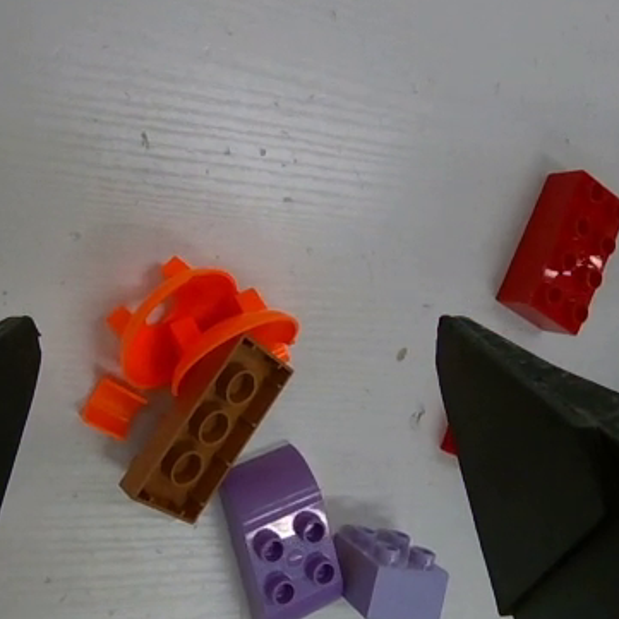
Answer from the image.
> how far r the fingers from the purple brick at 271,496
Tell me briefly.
The purple brick at 271,496 lies roughly 4.2 inches from the fingertips.
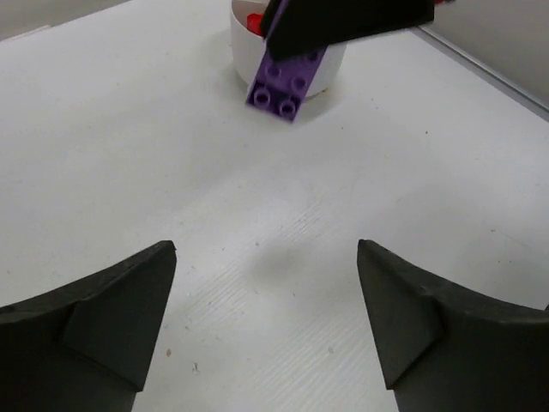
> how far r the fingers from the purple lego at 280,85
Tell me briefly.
The purple lego at 280,85 lies roughly 4.0 inches from the fingertips.
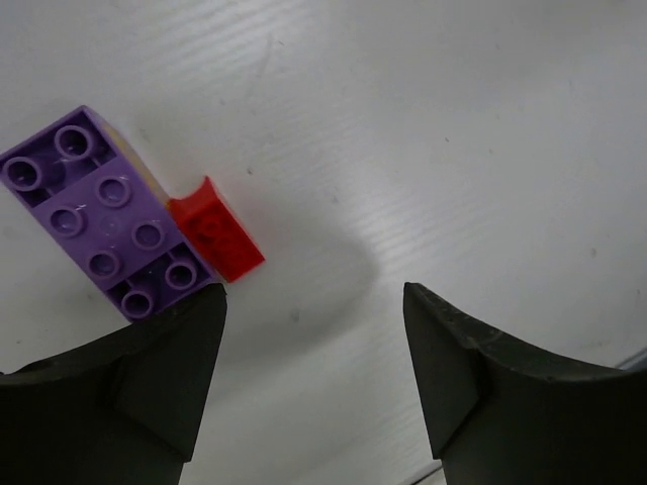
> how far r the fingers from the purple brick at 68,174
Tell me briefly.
The purple brick at 68,174 lies roughly 3.4 inches from the fingertips.
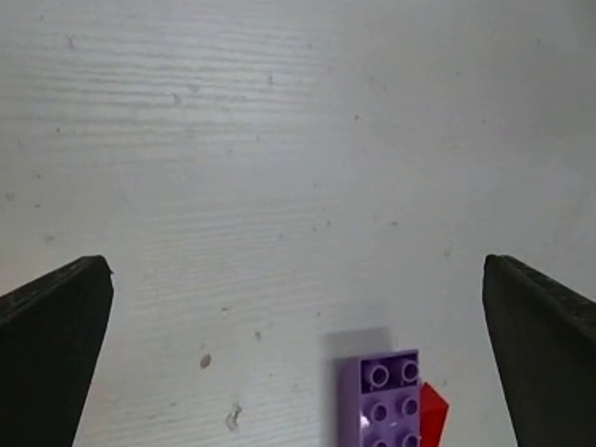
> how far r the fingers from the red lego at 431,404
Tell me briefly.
The red lego at 431,404 lies roughly 6.6 inches from the fingertips.
